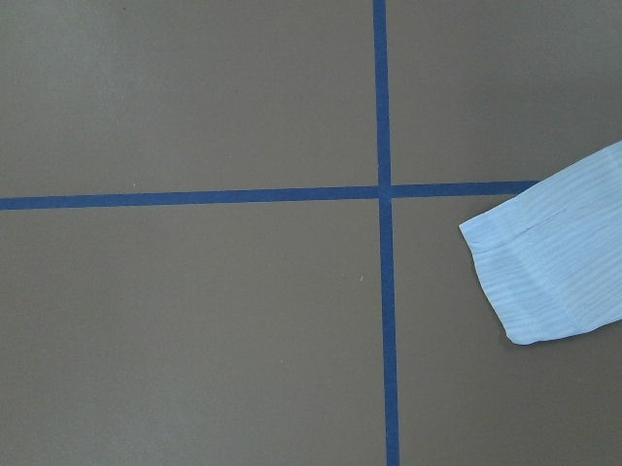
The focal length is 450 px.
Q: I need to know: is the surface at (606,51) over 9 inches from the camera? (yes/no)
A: Yes
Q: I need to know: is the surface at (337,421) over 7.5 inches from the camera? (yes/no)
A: Yes
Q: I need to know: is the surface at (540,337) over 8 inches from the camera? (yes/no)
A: Yes
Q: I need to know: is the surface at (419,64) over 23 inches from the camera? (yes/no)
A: No
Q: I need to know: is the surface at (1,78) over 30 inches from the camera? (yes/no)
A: No
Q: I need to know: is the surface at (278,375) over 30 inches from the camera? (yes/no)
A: No
